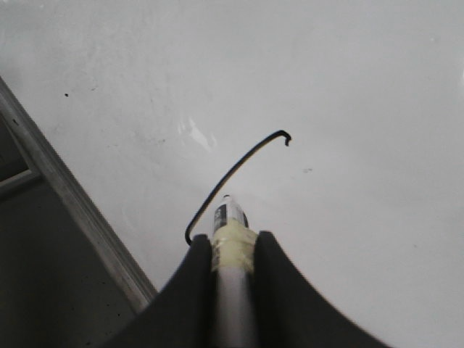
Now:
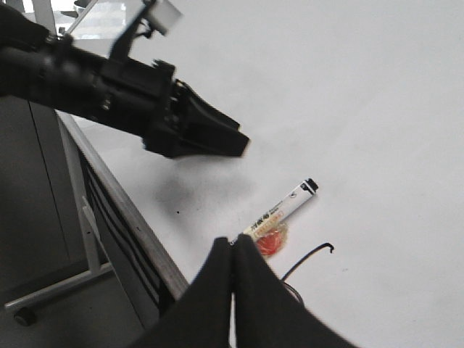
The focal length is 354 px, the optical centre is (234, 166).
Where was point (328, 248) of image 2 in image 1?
[283, 138]
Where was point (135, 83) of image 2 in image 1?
moved
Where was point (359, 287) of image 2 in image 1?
[325, 193]
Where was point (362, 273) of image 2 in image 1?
[330, 173]
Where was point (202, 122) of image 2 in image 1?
moved
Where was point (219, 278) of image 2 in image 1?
on the gripper
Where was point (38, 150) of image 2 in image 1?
out of view
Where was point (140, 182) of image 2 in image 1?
[12, 53]
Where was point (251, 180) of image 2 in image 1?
[167, 38]
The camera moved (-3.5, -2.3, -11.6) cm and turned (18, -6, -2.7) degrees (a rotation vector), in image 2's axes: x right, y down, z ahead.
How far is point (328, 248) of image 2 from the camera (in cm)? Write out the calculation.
Same point in image 1: (283, 138)
Lens distortion: small
With the camera's turn undone = (283, 138) rotated by (-18, 6, 2.7) degrees = (322, 255)
Shift in y = 255 - 248 = 7 px, too small to triangulate
Depth by eye ≈ 30.7 cm
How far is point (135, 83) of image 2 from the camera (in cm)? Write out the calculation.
Same point in image 1: it moved, so can't triangulate
Depth by eye ≈ 29.3 cm
